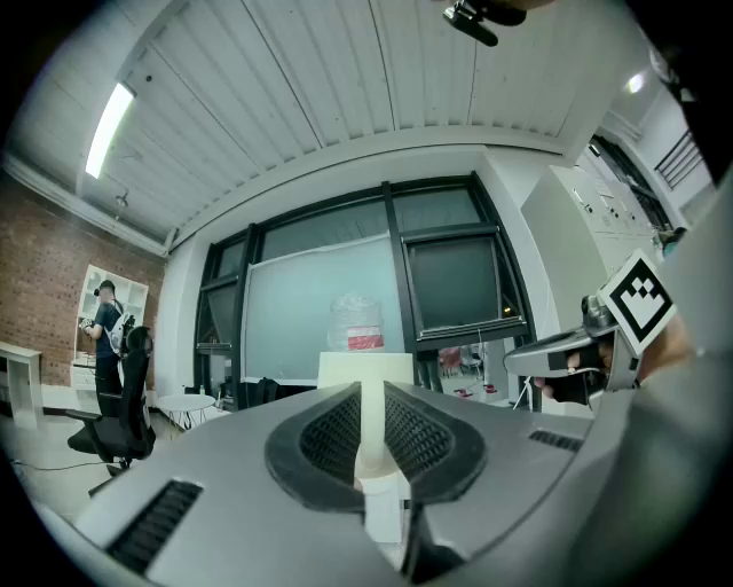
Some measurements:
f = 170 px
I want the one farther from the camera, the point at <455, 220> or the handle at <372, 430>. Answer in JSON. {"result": "point at <455, 220>"}
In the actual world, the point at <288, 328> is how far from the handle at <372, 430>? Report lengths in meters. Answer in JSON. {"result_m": 1.606}
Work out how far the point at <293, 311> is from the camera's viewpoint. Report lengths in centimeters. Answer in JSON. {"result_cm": 153.3}
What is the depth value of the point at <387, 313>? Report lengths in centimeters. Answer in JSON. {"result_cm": 132.8}
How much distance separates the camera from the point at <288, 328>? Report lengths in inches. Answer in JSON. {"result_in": 59.2}
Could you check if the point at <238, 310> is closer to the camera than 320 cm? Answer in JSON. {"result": true}
